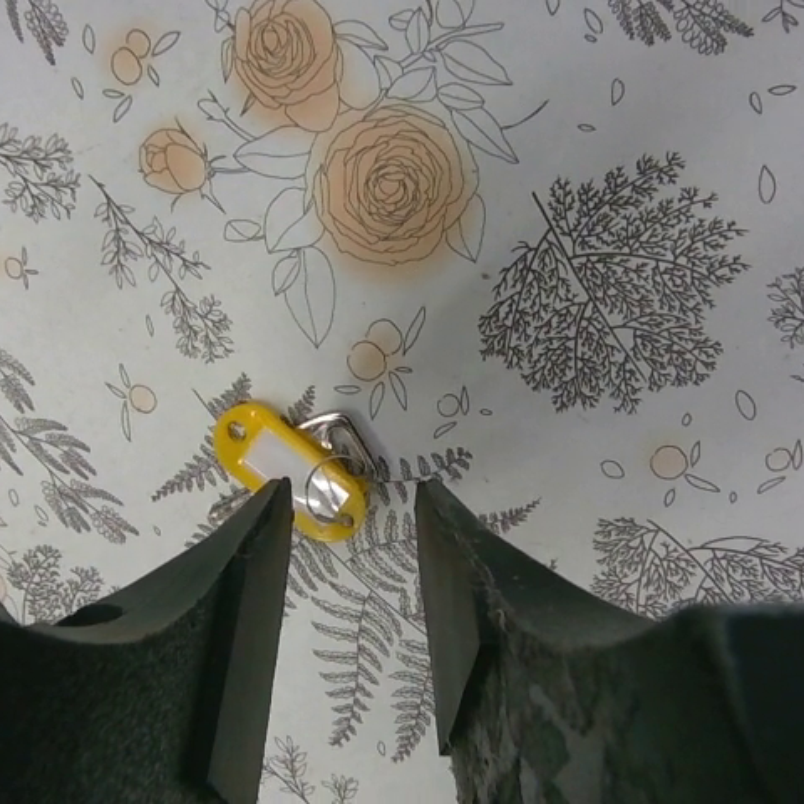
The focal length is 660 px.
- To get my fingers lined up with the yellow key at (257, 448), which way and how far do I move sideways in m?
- left by 0.027 meters
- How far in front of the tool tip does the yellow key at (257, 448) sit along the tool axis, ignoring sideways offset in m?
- 0.026 meters
